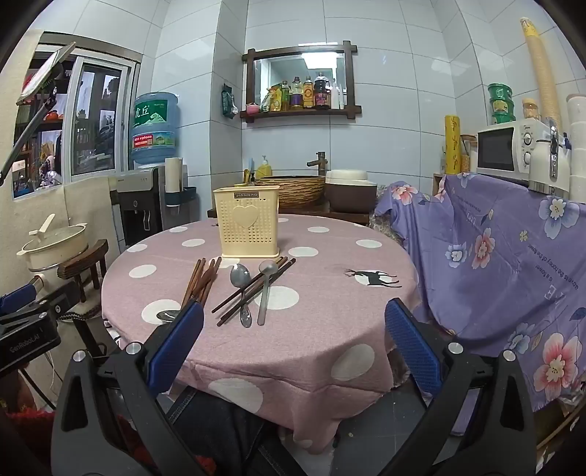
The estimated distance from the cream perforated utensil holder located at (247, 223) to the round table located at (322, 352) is 32.2 cm.
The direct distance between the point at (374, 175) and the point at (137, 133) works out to 138.8 cm.
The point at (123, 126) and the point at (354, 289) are 144.1 cm apart.
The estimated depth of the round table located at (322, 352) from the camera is 23.5 cm.
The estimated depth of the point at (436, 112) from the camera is 108.8 cm.
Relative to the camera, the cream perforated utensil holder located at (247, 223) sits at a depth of 48.0 cm.
